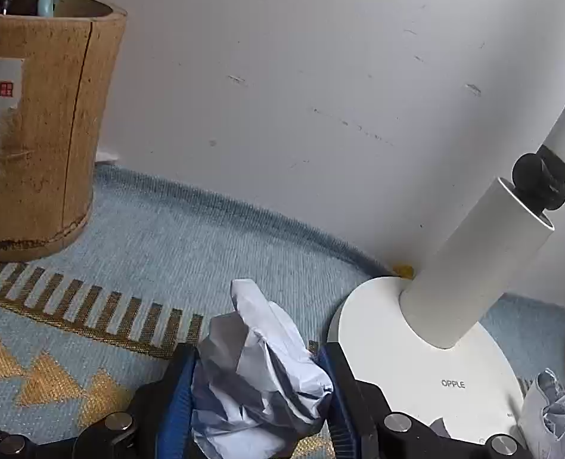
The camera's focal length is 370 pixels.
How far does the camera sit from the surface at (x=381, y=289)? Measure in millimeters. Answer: Depth: 233 millimeters.
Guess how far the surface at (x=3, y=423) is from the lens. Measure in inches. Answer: The camera is 3.7 inches from the surface at (x=3, y=423).
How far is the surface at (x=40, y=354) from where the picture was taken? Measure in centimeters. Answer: It's roughly 12.5 centimeters from the lens.
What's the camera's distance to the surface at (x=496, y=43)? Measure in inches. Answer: The camera is 7.1 inches from the surface at (x=496, y=43).
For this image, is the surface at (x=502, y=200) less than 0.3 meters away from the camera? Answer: Yes.
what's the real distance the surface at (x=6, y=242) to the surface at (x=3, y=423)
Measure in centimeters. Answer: roughly 9.2 centimeters
